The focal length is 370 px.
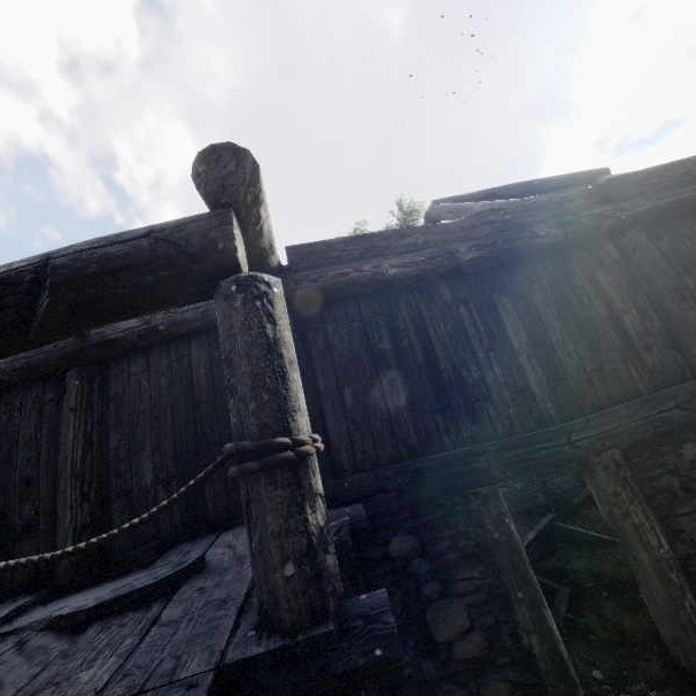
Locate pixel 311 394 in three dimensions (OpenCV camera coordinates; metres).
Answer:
(-0.41, 0.51, 4.11)

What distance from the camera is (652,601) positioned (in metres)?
3.86

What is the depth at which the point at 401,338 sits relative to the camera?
175 inches

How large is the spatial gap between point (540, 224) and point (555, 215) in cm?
30

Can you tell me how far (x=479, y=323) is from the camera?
4548 millimetres

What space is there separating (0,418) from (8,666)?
9.60 feet

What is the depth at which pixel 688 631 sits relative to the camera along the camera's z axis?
12.1 ft

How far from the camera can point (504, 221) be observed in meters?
4.93

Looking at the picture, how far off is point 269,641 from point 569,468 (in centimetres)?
1317

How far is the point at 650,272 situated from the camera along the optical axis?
470 cm

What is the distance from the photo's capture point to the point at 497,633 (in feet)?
11.9

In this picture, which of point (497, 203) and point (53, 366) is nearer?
point (53, 366)

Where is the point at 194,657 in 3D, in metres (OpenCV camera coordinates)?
(-0.68, 1.37, 1.66)

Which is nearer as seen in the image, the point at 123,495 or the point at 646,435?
the point at 123,495

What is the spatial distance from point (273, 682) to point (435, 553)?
8.53 feet

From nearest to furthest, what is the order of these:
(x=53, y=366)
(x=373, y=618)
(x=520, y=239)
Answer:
(x=373, y=618) < (x=53, y=366) < (x=520, y=239)

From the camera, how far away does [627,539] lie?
13.0ft

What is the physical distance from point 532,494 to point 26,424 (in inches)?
412

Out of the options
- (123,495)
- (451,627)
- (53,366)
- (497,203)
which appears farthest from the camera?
(497,203)

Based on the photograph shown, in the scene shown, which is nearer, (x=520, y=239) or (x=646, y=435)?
(x=646, y=435)

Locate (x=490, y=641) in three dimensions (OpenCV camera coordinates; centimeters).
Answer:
(136, 280, 360)

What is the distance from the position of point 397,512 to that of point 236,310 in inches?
115

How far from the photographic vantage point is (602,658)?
414 cm
